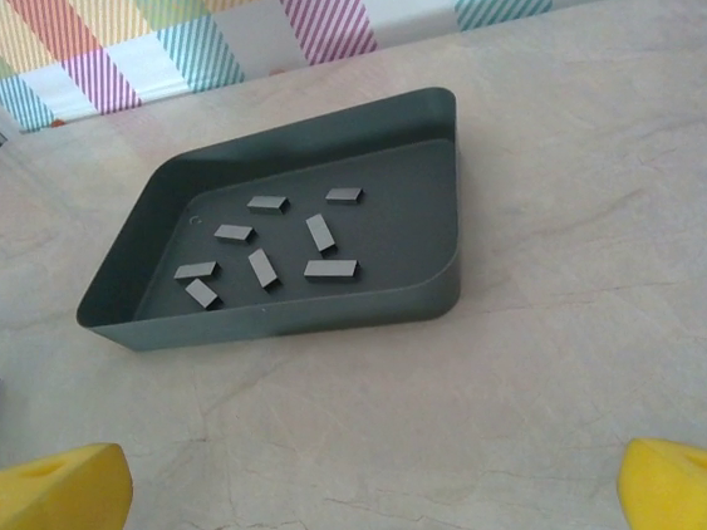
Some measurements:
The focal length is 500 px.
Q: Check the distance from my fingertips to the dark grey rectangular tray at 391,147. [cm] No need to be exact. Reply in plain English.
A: 34 cm.
